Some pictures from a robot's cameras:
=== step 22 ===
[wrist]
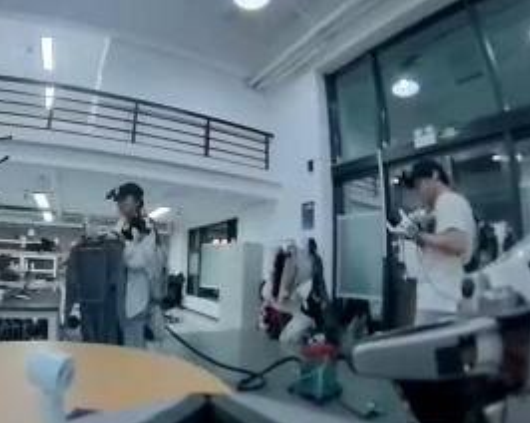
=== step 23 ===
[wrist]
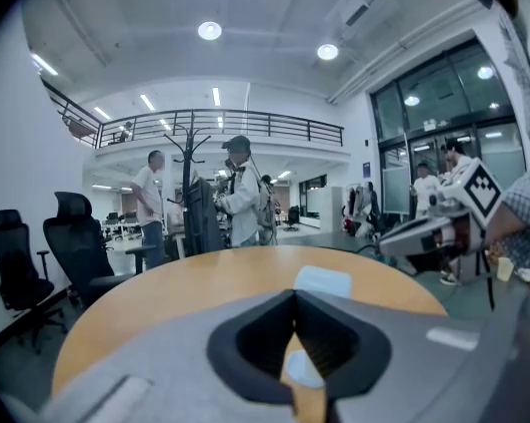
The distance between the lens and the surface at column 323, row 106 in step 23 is 4.02 m.
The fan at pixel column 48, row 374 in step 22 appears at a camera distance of 0.28 m.
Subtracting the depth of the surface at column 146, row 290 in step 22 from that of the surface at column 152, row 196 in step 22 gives 2.87 m.
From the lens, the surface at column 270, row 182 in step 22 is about 5.06 m away.
